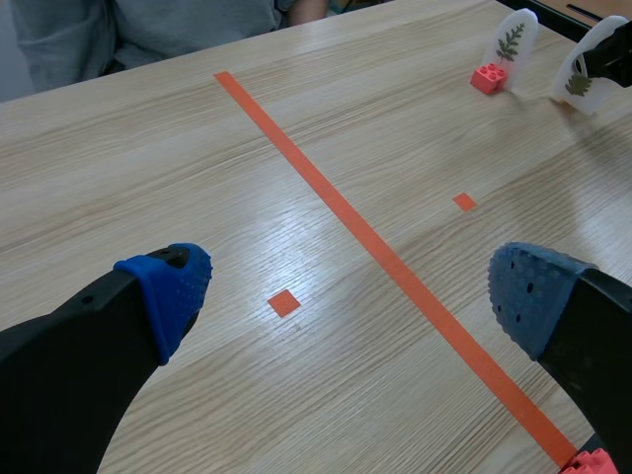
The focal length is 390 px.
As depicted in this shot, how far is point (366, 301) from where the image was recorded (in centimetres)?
32.0

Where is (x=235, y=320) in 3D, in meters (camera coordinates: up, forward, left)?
(-0.060, 0.304, 0.066)

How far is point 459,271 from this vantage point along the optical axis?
342 mm

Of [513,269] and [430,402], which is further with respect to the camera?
[430,402]

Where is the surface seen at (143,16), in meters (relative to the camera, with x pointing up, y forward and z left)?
(0.335, 0.563, 0.258)

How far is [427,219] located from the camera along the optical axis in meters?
0.372

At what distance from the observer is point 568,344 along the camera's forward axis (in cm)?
8.3

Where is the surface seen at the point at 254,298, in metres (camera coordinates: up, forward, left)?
(-0.044, 0.315, 0.053)

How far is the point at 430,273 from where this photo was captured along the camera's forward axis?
33.9cm

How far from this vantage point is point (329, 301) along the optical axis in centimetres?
31.8

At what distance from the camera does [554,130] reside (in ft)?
1.510

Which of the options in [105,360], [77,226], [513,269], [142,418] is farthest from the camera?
[77,226]

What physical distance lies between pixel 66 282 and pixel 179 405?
0.467ft

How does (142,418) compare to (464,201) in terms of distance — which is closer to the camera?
(142,418)

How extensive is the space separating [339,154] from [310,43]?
0.710 ft

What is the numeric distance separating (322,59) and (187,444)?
464 mm

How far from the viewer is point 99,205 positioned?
358 mm

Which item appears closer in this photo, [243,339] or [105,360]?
[105,360]

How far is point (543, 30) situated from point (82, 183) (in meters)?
0.680

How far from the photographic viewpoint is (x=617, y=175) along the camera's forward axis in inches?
16.69

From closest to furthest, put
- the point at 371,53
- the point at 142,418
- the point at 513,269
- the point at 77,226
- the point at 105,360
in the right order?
the point at 105,360
the point at 513,269
the point at 142,418
the point at 77,226
the point at 371,53

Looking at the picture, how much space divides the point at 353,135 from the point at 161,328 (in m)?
0.375

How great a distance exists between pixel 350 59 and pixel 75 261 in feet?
1.329
